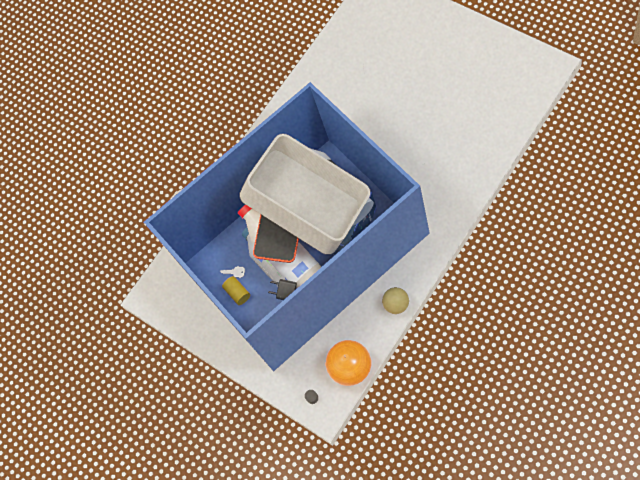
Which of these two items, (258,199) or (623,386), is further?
(623,386)

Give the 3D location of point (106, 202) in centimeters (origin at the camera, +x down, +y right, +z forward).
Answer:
(-11.2, -63.7, 310.1)

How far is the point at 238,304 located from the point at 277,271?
10.7cm

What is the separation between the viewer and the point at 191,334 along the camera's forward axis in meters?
2.01

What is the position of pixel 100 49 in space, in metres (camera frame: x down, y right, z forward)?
(-0.608, -0.700, 3.315)

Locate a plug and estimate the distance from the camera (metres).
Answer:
(284, 288), 1.884 metres

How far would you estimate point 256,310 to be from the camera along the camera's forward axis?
2.00 m

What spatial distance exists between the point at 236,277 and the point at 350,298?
23.7cm

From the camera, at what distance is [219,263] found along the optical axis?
6.739 feet

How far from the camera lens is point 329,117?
6.452ft

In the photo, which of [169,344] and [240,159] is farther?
[169,344]

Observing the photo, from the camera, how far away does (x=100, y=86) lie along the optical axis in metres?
3.26

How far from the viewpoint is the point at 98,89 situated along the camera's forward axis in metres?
3.26

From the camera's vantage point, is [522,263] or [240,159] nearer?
[240,159]

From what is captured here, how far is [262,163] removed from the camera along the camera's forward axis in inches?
72.88

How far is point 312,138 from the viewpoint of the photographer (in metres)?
2.06

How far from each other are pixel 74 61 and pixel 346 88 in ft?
4.77

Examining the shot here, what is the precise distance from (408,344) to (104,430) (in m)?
0.86

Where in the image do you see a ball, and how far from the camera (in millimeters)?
(395, 300), 1913 millimeters
